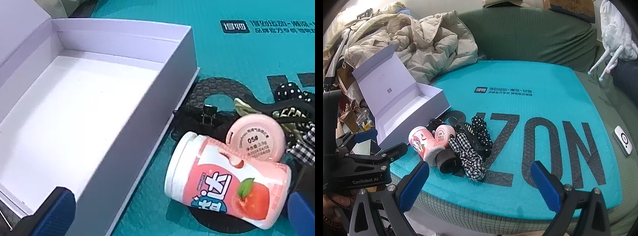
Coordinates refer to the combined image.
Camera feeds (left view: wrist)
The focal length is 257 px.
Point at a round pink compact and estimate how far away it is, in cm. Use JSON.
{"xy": [257, 139], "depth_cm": 19.9}
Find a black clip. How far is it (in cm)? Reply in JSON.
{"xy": [207, 112], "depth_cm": 23.1}
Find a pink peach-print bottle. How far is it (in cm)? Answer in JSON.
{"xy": [226, 185], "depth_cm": 16.2}
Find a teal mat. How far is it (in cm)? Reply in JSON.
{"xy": [274, 12], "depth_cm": 38.4}
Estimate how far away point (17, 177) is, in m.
0.223
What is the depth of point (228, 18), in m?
0.374
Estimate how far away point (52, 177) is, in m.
0.221
